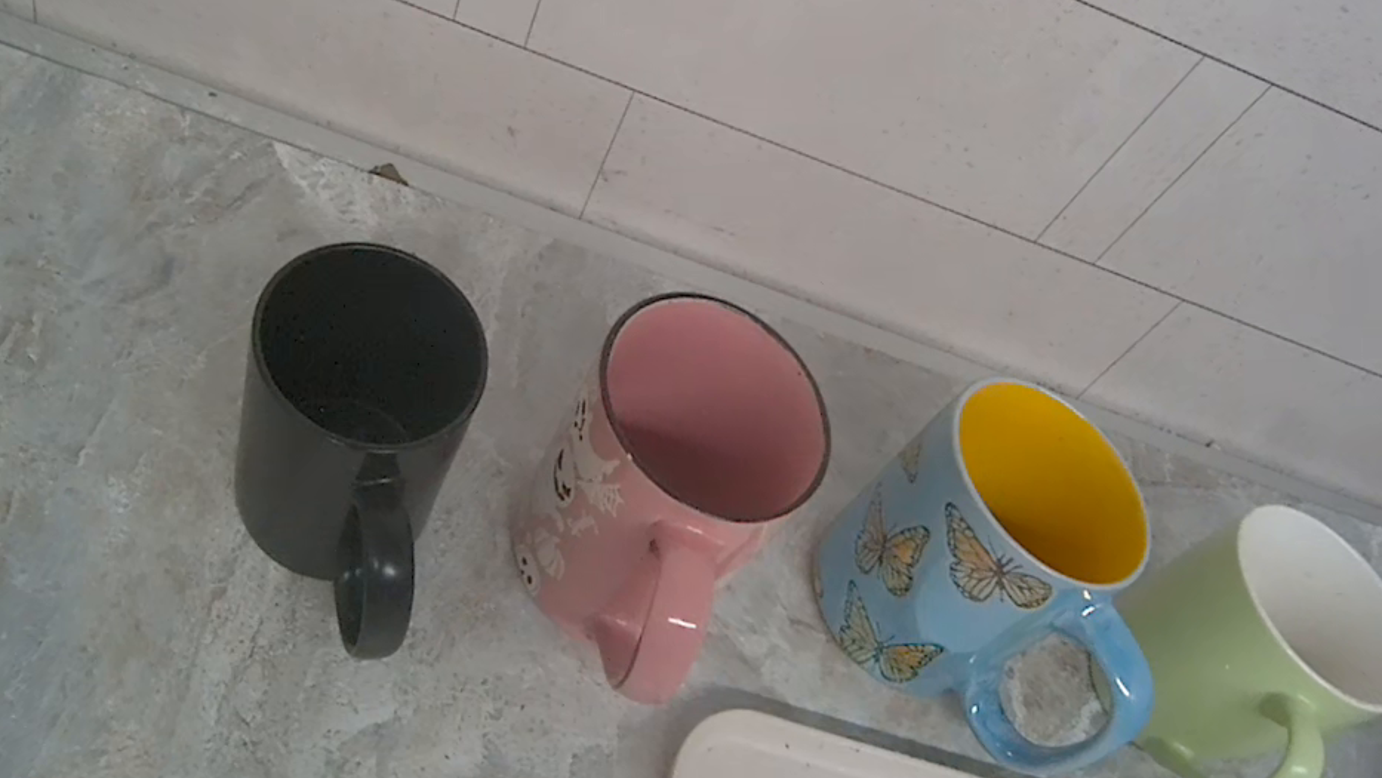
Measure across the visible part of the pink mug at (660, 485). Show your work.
Physical size ≈ 13.4 cm
Endpoints: (563, 628), (769, 327)
Size in the image = √((769 − 563)² + (628 − 327)²) = 365 px
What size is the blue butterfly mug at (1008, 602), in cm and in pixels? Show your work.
Physical size ≈ 11.8 cm
Endpoints: (926, 693), (1127, 473)
Size in the image = √((1127 − 926)² + (693 − 473)²) = 298 px
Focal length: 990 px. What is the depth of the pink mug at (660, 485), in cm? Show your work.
Distance = focal length × physical size / size in the image = 990 × 13.4 / 365 = 36.3 cm
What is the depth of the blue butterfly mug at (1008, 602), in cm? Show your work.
Distance = focal length × physical size / size in the image = 990 × 11.8 / 298 = 39.2 cm
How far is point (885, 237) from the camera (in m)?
0.560
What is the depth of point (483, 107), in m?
0.531
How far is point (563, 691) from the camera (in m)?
0.392
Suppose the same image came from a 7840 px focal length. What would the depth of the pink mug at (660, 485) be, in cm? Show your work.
Distance = focal length × physical size / size in the image = 7840 × 13.4 / 365 = 287.8 cm
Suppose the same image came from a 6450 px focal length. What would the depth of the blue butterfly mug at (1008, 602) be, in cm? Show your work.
Distance = focal length × physical size / size in the image = 6450 × 11.8 / 298 = 255.4 cm
